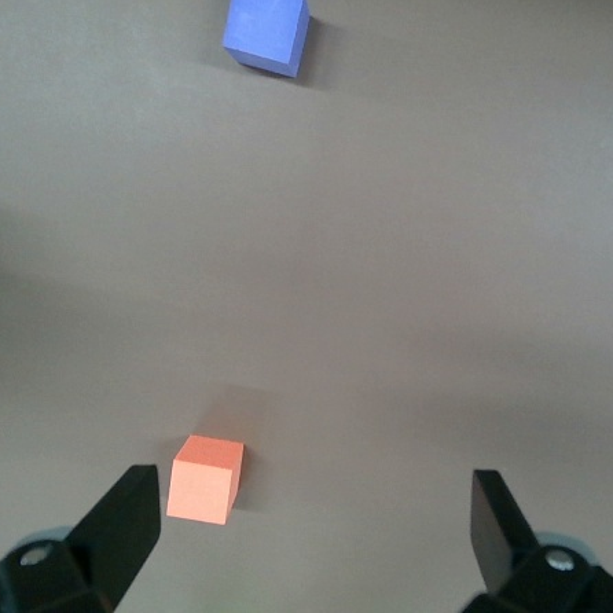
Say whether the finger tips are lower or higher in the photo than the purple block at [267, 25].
lower

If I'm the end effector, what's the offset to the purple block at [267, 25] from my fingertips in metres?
left: 0.062, then up: 0.248, then forward: 0.322

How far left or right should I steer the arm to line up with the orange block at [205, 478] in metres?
left: 0.137

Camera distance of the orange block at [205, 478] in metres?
0.534

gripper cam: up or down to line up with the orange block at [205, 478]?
down

